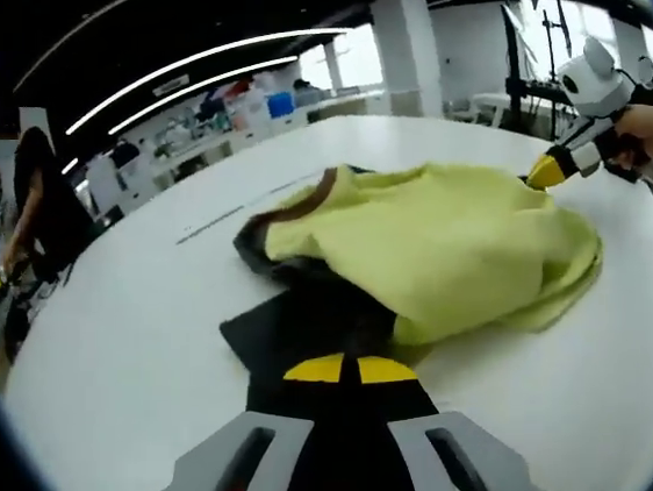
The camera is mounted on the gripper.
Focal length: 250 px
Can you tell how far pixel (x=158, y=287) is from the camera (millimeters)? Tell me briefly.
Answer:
253 mm, roughly.
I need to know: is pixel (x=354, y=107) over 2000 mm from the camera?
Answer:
Yes.
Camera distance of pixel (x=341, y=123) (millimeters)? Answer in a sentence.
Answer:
That's 812 mm.
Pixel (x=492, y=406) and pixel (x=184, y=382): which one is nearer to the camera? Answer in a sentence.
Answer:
I'd say pixel (x=492, y=406).
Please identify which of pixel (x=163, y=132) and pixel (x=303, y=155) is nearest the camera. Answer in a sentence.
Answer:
Pixel (x=303, y=155) is closer.
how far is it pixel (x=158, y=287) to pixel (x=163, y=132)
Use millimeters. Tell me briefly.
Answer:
Around 6297 mm, point to point.
